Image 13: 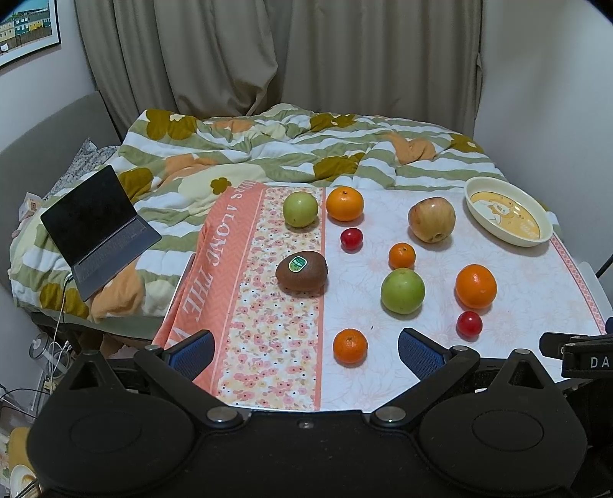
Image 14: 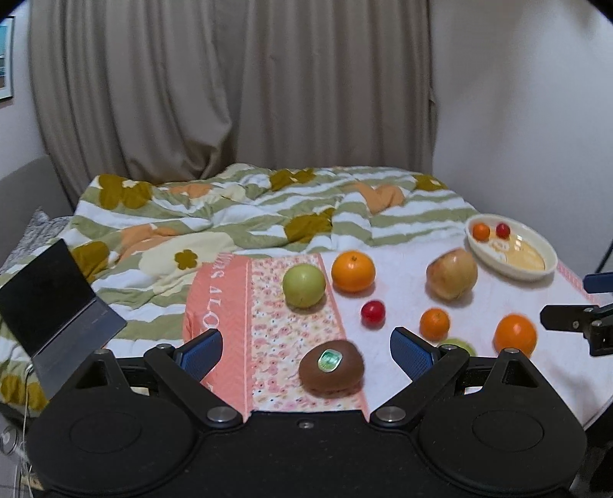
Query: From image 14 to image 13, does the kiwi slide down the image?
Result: No
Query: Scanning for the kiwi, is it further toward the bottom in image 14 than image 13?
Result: Yes
